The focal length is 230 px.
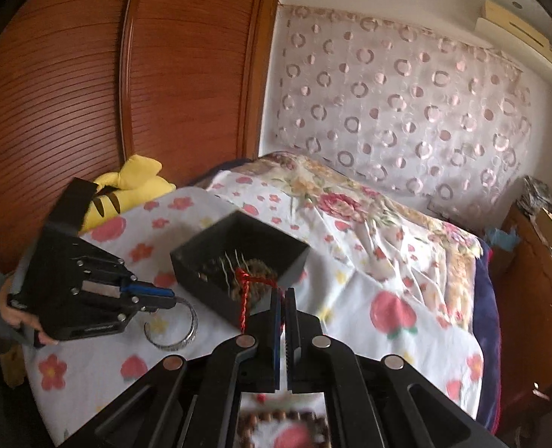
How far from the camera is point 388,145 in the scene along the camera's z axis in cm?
169.9

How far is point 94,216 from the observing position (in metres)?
0.521

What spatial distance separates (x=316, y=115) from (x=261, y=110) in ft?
1.859

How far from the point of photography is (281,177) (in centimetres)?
118.3

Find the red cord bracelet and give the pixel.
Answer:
(243, 297)

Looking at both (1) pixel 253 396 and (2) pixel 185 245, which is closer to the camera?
(1) pixel 253 396

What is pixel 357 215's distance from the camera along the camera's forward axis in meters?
1.023

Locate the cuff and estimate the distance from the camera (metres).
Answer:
[186, 335], 0.229 metres

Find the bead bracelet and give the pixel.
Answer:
[284, 436]

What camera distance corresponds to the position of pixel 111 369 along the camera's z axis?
0.557 ft

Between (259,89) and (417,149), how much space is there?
1502mm

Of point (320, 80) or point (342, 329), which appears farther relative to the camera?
point (320, 80)

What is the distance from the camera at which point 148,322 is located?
232 mm

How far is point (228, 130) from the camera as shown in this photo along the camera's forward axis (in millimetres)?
1198

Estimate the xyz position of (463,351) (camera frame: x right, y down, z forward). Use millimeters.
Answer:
(278, 184, 218)

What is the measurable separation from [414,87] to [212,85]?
1494 millimetres

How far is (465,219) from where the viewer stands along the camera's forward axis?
1483 millimetres

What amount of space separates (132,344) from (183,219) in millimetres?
253

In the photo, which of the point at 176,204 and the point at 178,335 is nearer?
the point at 178,335

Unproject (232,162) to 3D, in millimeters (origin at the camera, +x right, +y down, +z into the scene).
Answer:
(-252, -359, 1297)

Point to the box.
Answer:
[208,278]
